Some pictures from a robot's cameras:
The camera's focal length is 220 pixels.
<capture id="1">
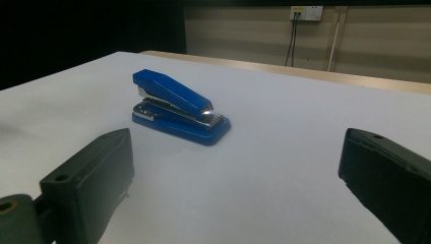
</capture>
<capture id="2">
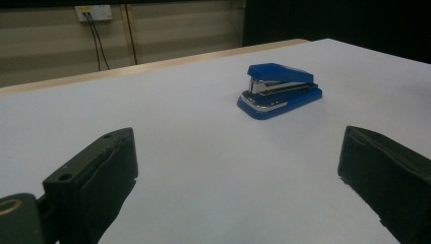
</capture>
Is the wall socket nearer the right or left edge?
Left.
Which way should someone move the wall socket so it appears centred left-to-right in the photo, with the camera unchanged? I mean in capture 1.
Left.
